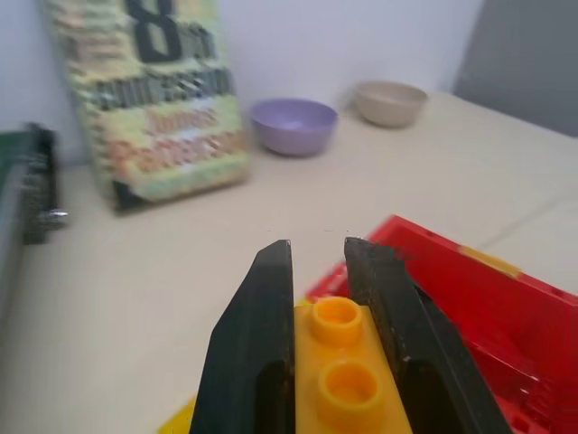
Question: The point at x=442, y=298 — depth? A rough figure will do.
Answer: 27 cm

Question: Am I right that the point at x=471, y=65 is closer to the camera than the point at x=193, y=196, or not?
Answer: no

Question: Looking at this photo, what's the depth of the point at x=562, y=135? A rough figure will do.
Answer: 70 cm

